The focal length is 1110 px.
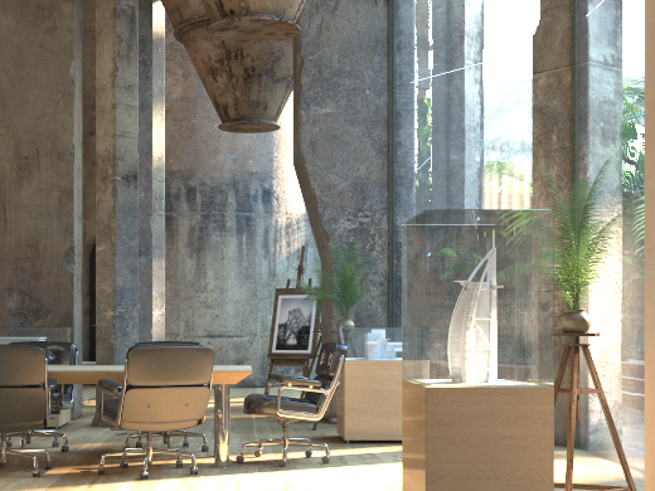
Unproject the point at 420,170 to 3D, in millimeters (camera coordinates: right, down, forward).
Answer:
(4640, -3746, 57095)

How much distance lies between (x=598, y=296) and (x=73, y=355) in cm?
1775

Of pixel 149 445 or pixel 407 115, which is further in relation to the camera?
pixel 407 115

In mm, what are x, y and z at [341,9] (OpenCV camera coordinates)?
(138, -2454, 11833)

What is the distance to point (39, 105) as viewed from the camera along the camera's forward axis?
39.4ft

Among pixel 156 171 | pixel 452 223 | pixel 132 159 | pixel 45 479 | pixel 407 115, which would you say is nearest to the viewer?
pixel 45 479

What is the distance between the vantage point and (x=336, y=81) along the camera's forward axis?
11768 millimetres

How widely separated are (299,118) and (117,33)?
2.05 metres

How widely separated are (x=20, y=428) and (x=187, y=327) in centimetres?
1116

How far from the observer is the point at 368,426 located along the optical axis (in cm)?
952

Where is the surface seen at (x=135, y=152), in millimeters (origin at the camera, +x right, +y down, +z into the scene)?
(-1971, -947, 11330)

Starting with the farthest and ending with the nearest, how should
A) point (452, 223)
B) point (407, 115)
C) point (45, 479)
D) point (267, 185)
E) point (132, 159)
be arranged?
point (452, 223) → point (407, 115) → point (267, 185) → point (132, 159) → point (45, 479)

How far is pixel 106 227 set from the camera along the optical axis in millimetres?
11150

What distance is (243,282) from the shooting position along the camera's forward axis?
18608 millimetres

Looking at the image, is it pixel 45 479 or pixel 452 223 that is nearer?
pixel 45 479

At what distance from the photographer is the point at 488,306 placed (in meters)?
34.4

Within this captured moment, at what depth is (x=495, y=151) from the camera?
118 feet

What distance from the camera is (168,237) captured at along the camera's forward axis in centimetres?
1848

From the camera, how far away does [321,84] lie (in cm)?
1176

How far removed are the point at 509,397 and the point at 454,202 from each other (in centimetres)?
2180

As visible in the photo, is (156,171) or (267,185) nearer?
(156,171)

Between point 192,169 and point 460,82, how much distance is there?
10690mm

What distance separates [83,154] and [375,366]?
1121 centimetres
